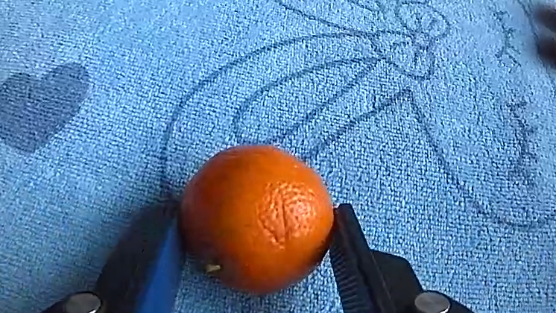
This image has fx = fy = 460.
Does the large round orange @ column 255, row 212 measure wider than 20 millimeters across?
Yes
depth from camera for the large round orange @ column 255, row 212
About 0.102 meters
